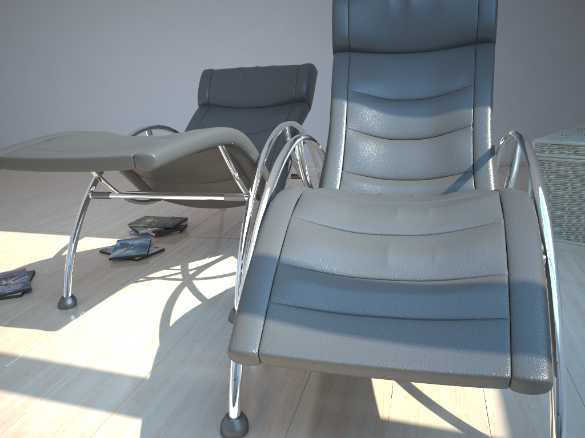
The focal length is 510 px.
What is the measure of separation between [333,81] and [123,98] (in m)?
3.73

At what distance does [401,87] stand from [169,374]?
153cm

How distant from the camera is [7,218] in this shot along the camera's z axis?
3.62m

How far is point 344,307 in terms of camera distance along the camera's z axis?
1.11m

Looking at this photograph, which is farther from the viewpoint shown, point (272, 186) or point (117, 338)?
point (117, 338)

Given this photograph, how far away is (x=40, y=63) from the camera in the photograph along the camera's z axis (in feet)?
18.1

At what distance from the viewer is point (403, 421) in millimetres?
1321

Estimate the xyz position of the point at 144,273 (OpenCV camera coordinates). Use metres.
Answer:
(-0.71, 0.26, 2.44)

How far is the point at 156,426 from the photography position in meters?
1.35

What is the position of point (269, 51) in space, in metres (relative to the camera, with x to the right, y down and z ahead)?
(-0.22, -1.61, 4.85)

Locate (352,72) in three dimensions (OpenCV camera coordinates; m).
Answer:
(0.27, -0.67, 2.31)

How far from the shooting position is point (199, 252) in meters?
2.70

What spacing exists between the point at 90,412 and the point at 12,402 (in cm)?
26

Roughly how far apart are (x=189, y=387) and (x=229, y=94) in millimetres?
2091

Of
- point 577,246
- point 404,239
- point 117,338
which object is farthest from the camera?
point 577,246

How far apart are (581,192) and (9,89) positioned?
578 cm

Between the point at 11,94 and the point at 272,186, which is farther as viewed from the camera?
the point at 11,94

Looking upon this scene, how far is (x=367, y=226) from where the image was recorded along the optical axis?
1336 millimetres

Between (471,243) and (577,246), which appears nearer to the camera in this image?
(471,243)

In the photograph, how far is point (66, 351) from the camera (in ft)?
5.77

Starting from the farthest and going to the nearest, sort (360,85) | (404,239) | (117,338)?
1. (360,85)
2. (117,338)
3. (404,239)

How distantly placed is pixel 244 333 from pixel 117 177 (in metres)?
4.35

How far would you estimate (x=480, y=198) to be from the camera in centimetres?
135
